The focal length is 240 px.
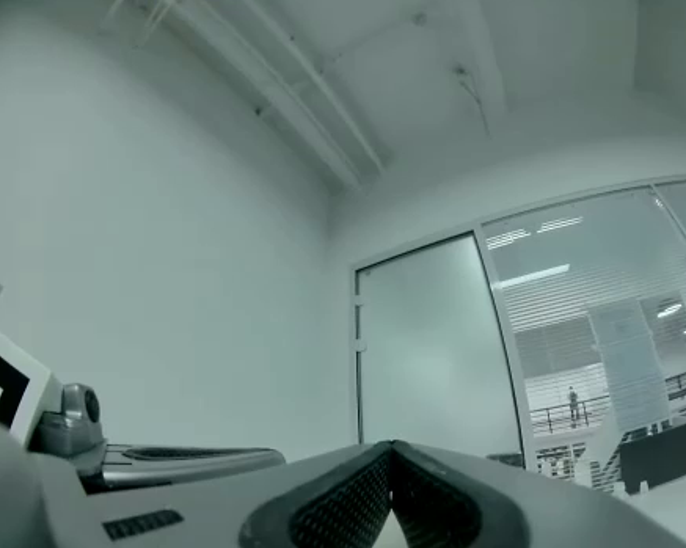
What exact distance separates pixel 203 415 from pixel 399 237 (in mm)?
1585

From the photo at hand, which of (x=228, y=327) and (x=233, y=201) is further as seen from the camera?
(x=233, y=201)

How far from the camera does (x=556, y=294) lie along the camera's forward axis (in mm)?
905

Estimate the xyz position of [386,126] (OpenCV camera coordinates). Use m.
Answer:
(0.351, -1.382, 2.081)

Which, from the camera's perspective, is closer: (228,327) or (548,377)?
(548,377)

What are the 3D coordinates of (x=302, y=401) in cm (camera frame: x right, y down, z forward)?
(-27.3, 75.3, 132.0)

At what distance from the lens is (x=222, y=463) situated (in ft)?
0.30

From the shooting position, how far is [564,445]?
56.9cm

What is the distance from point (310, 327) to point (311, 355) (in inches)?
7.78

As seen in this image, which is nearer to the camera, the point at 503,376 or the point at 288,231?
the point at 503,376

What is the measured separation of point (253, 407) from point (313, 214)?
160.0 cm

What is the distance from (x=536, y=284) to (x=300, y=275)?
4.926 feet

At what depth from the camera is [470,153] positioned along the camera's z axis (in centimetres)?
172.7

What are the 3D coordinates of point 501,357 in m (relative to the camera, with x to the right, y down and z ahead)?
(0.775, 0.392, 0.947)

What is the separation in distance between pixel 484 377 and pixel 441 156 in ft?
5.98

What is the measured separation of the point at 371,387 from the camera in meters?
1.32

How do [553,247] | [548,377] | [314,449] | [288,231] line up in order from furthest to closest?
1. [288,231]
2. [314,449]
3. [553,247]
4. [548,377]

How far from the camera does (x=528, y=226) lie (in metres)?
1.16

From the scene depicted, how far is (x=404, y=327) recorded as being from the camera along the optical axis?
1373 millimetres

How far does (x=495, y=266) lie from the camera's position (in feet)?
3.88

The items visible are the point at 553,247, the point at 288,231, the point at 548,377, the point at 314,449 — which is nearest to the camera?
the point at 548,377

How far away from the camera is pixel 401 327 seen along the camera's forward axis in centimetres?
138.6

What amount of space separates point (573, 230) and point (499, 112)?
4.304 feet
